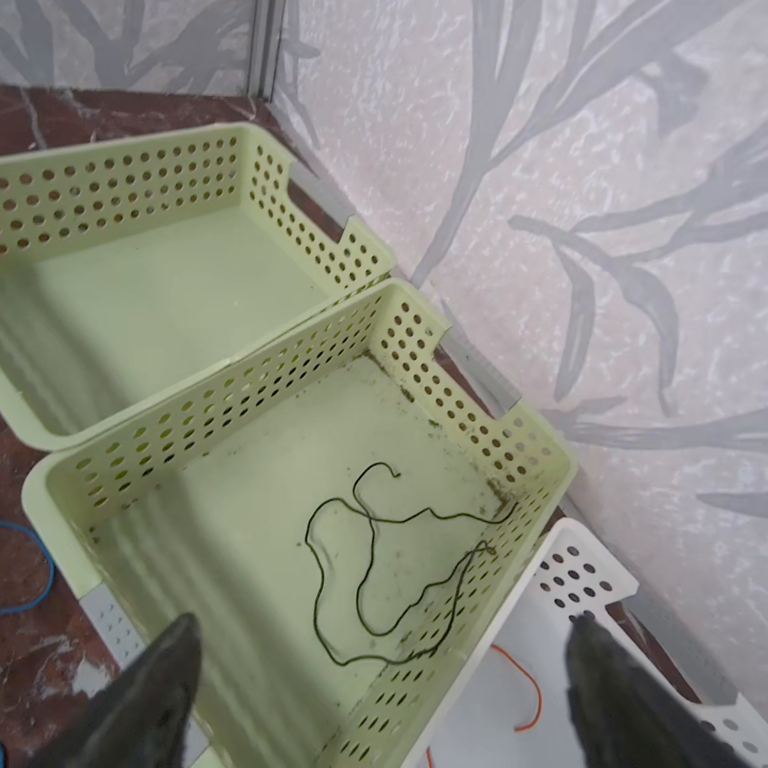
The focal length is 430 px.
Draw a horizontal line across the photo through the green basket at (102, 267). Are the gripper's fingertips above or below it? Below.
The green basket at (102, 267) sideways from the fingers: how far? Left 244mm.
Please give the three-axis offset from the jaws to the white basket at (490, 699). Right 74mm, down 225mm and forward 114mm.
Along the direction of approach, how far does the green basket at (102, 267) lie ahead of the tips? 311mm.
